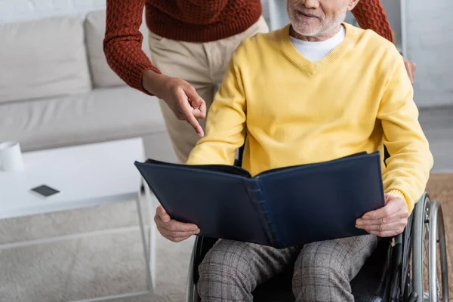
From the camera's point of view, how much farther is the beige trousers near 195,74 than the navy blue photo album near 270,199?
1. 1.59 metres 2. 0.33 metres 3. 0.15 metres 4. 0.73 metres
4.
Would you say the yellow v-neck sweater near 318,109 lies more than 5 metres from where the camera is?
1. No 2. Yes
1.
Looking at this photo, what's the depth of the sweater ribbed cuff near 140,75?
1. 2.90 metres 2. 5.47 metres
1.
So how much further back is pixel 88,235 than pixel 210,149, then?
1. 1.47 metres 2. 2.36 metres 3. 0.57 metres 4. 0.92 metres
1.
